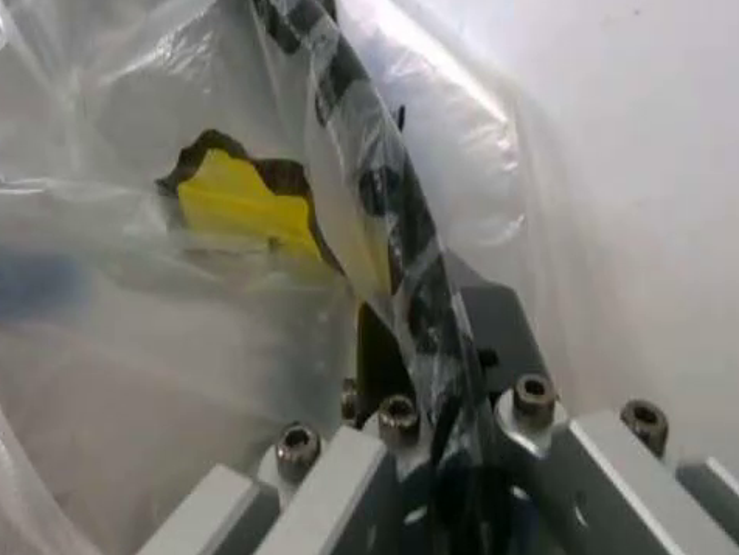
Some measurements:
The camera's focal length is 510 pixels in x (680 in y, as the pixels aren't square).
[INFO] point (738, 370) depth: 0.368 meters
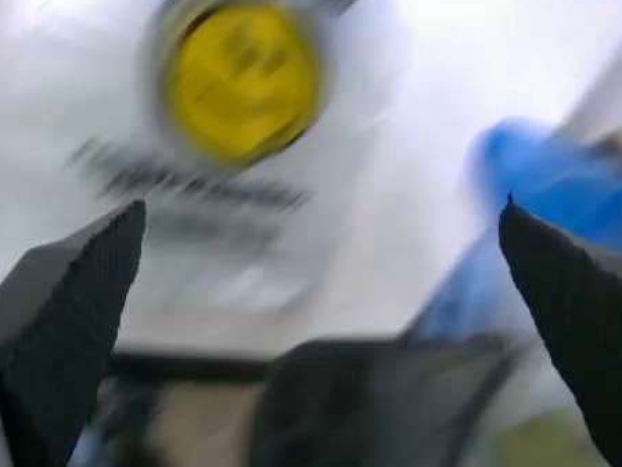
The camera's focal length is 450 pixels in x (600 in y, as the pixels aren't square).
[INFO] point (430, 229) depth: 0.676 meters
